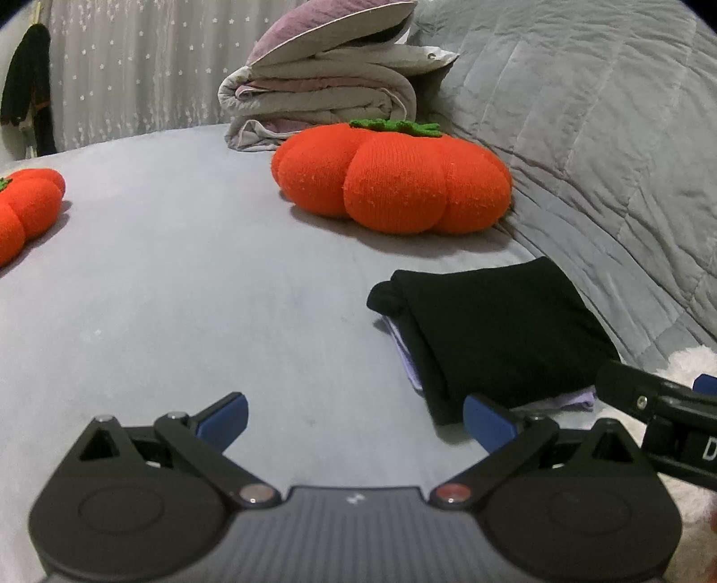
(1) Next: the spot at 273,565 or the spot at 405,303, which is closer to the camera?
Solution: the spot at 273,565
(2) Next: the grey bed near 179,291 or the spot at 276,485, which is closer to the camera?
Solution: the spot at 276,485
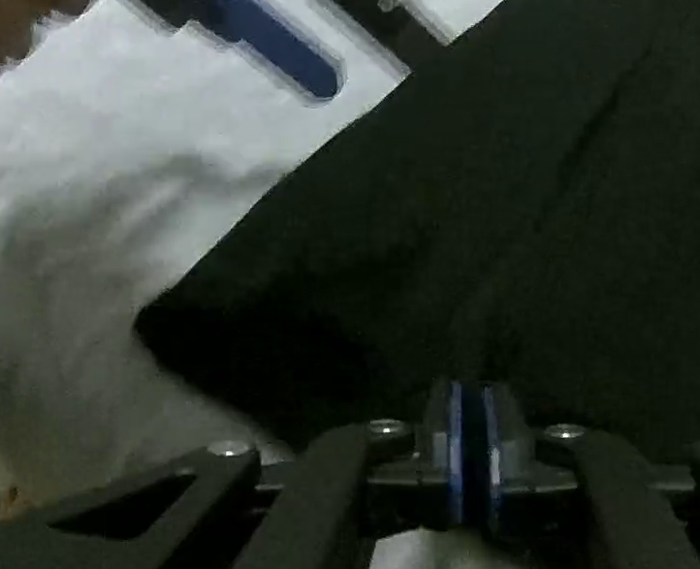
(3) Next: the trousers near 561,179 or the spot at 632,304, which is closer to the camera?
Solution: the spot at 632,304
